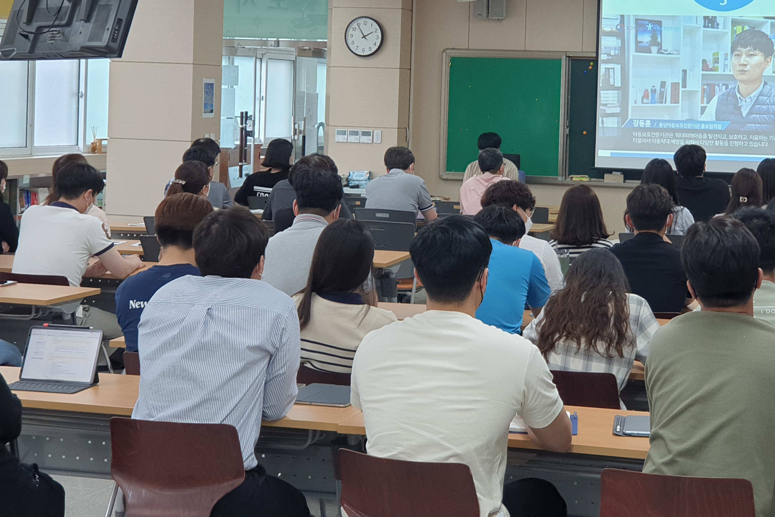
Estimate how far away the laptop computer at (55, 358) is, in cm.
310.0
